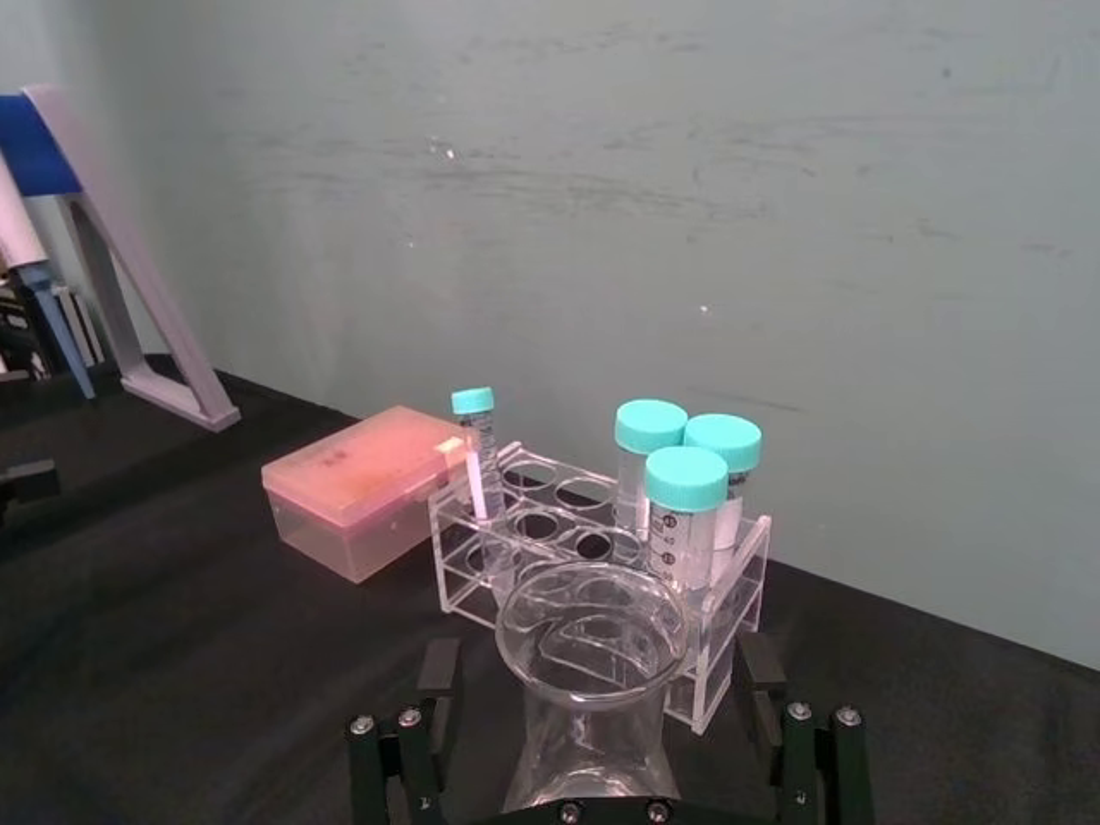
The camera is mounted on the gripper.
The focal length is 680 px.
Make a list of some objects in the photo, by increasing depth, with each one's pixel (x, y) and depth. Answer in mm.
- pipette stand: [556, 511], 353 mm
- pink plastic box: [353, 501], 382 mm
- pipette stand: [48, 152], 488 mm

